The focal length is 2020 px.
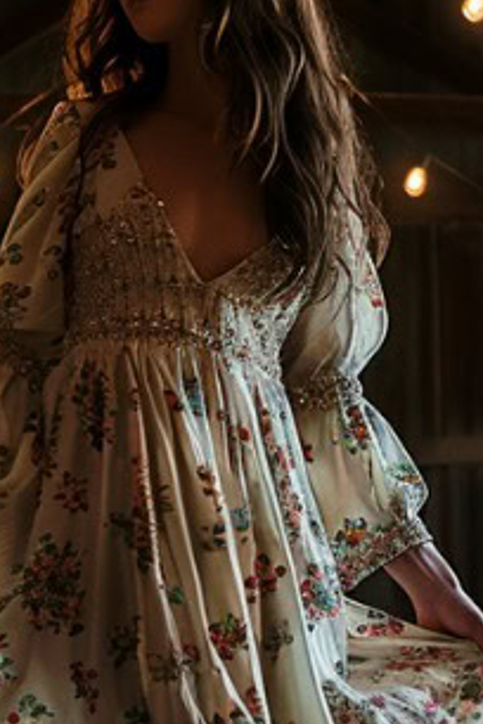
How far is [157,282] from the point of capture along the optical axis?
2.08 m

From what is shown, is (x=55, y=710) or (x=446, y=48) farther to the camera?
(x=446, y=48)

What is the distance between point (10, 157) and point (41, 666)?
256 inches

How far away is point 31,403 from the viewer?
83.1 inches

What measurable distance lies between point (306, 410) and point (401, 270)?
622 cm

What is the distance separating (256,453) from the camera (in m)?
2.07

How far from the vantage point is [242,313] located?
2.12m

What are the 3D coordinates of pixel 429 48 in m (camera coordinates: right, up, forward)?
(0.78, 1.30, 8.68)

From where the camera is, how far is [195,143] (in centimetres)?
218

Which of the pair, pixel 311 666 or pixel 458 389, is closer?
pixel 311 666

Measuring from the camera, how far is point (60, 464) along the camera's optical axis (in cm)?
203

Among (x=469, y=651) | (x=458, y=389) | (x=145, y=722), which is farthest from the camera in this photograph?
(x=458, y=389)

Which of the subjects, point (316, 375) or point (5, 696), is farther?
point (316, 375)

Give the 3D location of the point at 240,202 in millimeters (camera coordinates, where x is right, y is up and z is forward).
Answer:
(-2, 168, 2176)

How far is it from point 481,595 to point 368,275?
599cm

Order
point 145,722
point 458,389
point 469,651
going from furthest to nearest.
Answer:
point 458,389
point 469,651
point 145,722

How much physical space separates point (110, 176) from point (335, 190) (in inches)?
9.9

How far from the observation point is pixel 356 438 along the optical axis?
231 centimetres

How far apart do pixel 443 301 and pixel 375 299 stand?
6.14 meters

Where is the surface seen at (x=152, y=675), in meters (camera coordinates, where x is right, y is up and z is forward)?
(-0.08, -0.29, 1.88)

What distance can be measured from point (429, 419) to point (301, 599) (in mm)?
6338

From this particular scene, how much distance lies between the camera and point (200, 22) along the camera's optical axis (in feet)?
7.11

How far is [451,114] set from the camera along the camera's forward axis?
307 inches
